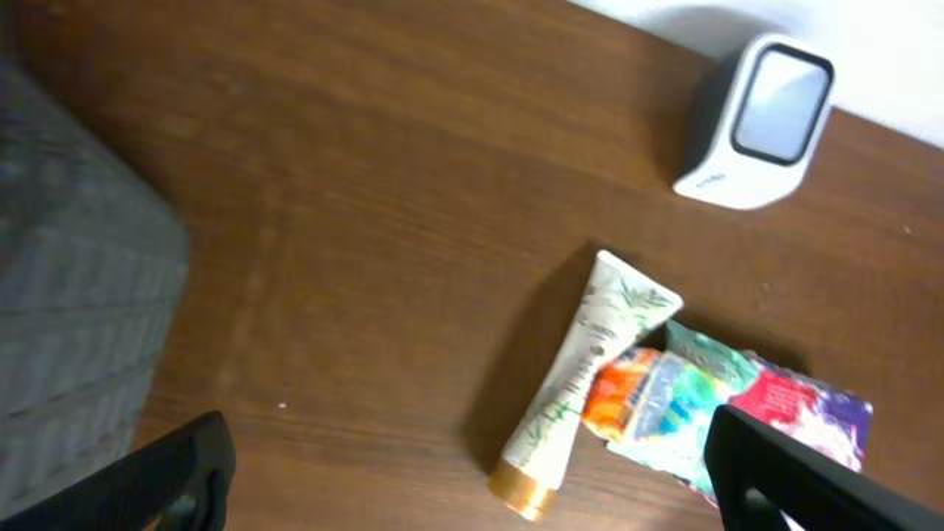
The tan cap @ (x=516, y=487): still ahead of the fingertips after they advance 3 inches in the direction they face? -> Yes
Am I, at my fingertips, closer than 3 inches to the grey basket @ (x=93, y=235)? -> No
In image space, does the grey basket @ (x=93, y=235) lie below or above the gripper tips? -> Above
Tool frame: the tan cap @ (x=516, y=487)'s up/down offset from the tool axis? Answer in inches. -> Down 9.1 inches
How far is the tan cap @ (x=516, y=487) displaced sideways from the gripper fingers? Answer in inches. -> Right 1.3 inches
